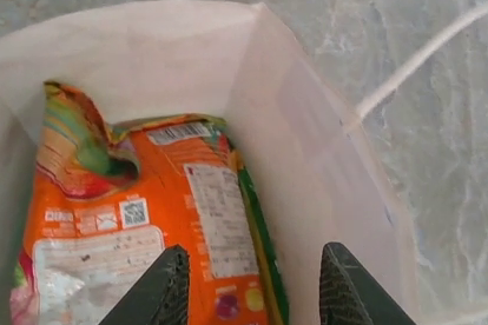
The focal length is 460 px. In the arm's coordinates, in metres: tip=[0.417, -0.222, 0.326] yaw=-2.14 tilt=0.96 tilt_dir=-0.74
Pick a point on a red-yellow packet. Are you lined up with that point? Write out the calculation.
Red-yellow packet: at (125, 190)
Spot straight below the gripper: (165, 319)
Gap right in the picture ≈ -0.033 m
Gap up in the picture ≈ 0.049 m
Picture right, in the arm's axes = (cos(yaw), sin(yaw)) = (cos(-2.14), sin(-2.14)) = (-0.539, -0.842)
Picture up, in the arm's axes = (-sin(yaw), cos(yaw)) = (0.842, -0.539)
Move = gap right × picture right + gap up × picture up = -0.033 × (-0.539, -0.842) + 0.049 × (0.842, -0.539) = (0.059, 0.001) m
New position = tip + move = (0.417, -0.222) + (0.059, 0.001) = (0.476, -0.221) m
Length of the move = √(0.059² + 0.001²) = 0.059 m
Lined up (within 0.02 m)? 0.059 ≥ 0.02, so no
